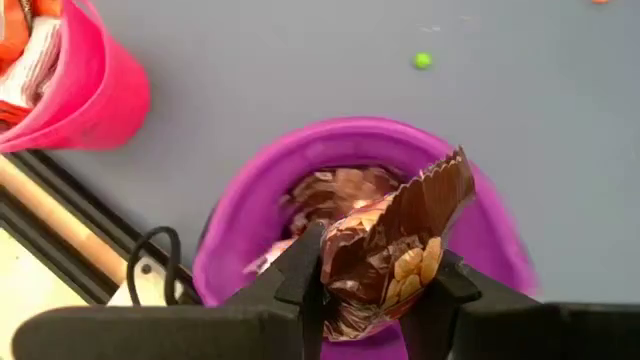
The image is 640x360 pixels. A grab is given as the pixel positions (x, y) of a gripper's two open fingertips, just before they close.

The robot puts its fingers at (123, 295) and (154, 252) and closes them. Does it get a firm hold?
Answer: Yes

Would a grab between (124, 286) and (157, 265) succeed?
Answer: Yes

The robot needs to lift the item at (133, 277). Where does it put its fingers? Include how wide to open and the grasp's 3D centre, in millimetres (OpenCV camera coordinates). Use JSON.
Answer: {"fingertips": [[129, 289], [150, 263]], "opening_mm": 32, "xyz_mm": [-169, 86, 297]}

